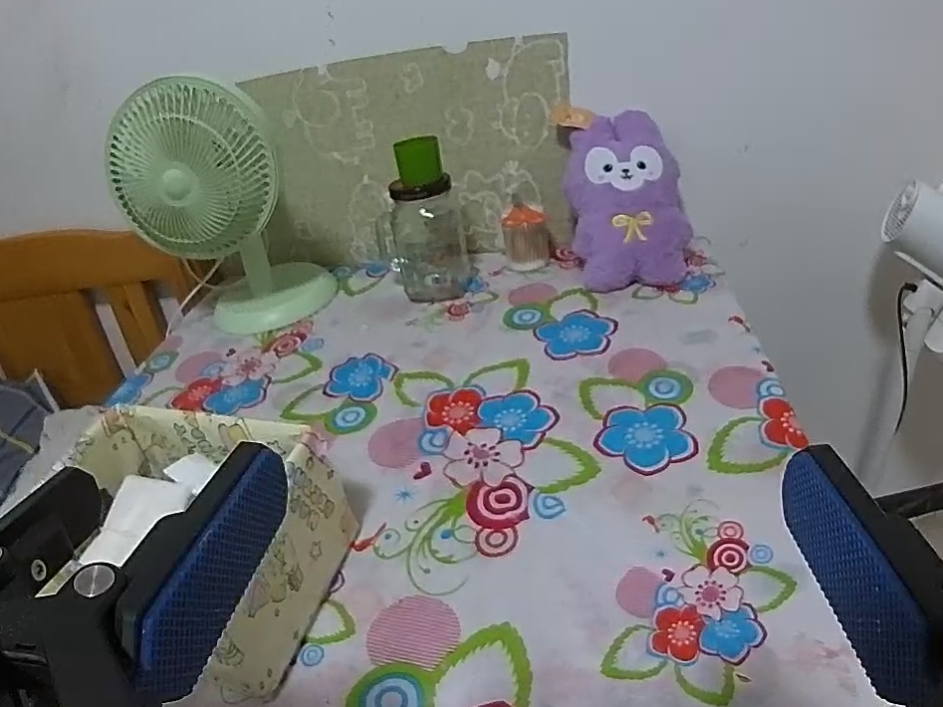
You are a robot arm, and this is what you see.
A grasp on the purple plush toy requires a jaw opening of about 0.12 m.
Out of the green desk fan and the purple plush toy, the one further from the camera is the purple plush toy.
Between the purple plush toy seen at <623, 175> and the green desk fan seen at <191, 166>, the distance is 0.48 m.
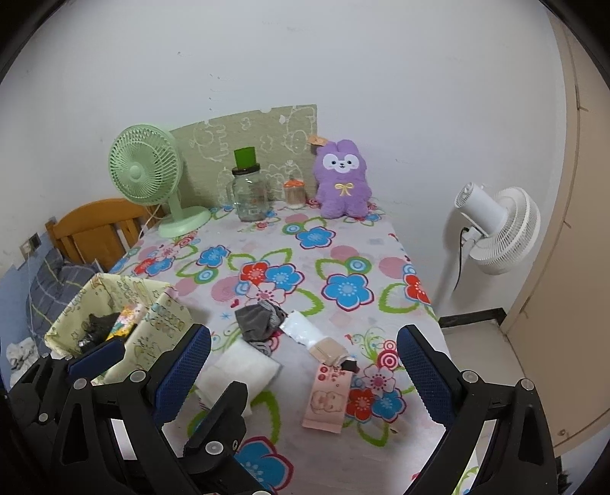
Out of the green desk fan and the pink cat-printed wipes pack, the one further from the camera is the green desk fan.
Between the green desk fan seen at <145, 164> and the pink cat-printed wipes pack seen at <325, 413>, the distance is 0.57 m.
